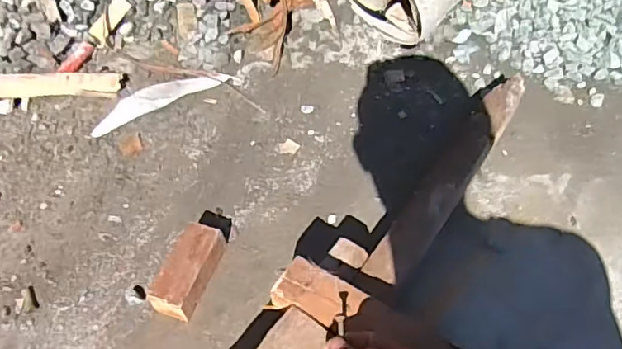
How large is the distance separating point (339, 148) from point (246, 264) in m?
0.225

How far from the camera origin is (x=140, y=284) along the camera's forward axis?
0.674m

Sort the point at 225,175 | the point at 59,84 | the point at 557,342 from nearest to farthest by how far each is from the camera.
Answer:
the point at 557,342 < the point at 225,175 < the point at 59,84

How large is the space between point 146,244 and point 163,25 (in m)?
0.449

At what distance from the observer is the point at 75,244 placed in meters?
0.722

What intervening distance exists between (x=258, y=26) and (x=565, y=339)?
0.661m

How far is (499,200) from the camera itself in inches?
28.43

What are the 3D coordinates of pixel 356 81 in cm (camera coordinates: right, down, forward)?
(7.4, -15.2, 88.4)

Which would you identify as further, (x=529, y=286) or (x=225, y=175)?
(x=225, y=175)

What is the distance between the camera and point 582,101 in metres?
0.825

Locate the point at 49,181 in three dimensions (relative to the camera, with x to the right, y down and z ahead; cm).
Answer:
(-37.3, 1.0, 79.5)

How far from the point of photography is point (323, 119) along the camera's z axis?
837 mm

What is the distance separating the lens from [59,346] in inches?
24.90

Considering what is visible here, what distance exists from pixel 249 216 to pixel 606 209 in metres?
0.472

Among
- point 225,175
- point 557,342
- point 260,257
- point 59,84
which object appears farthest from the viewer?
point 59,84

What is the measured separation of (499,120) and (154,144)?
0.498m

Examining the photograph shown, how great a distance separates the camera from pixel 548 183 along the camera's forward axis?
0.733 m

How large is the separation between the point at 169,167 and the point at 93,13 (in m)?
0.375

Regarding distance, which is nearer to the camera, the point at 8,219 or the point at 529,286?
the point at 529,286

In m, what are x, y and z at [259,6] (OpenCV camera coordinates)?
(-0.087, -0.288, 0.931)

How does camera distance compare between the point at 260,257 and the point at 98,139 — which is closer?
the point at 260,257

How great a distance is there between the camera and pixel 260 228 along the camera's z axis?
0.718m

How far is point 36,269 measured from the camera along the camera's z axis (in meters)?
0.700
